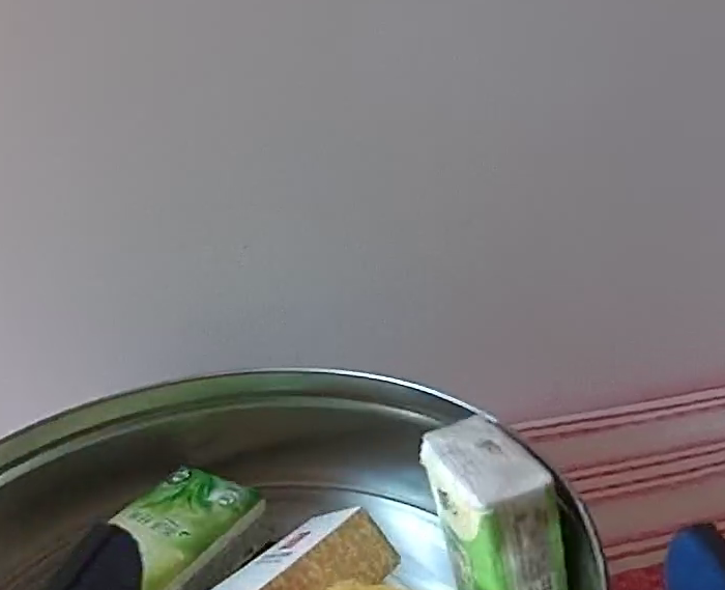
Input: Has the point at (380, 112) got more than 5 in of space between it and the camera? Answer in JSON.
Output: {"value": true}
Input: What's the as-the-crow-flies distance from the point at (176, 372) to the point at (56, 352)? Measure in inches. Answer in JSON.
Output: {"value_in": 2.6}
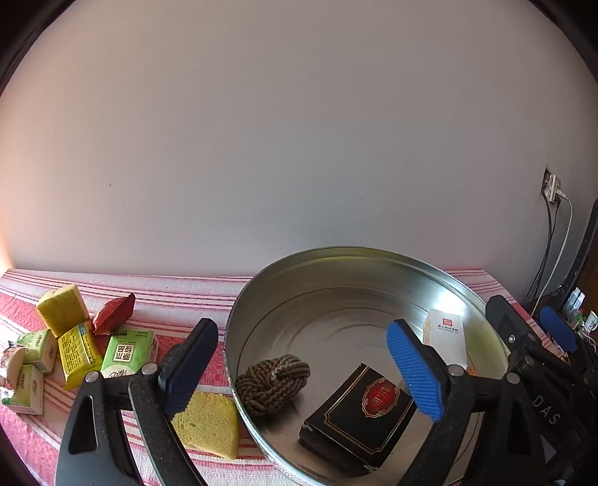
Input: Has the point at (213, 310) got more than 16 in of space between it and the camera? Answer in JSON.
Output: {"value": false}
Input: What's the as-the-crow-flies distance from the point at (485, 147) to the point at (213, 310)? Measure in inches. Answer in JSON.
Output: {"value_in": 19.9}
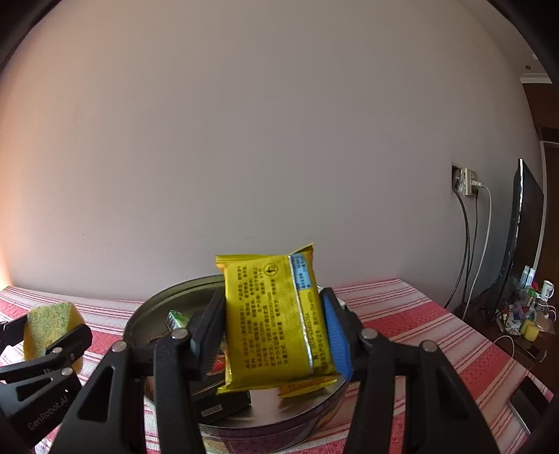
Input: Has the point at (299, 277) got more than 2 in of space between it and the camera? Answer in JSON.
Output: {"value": true}
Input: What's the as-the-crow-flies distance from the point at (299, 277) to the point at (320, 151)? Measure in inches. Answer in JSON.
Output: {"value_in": 11.1}
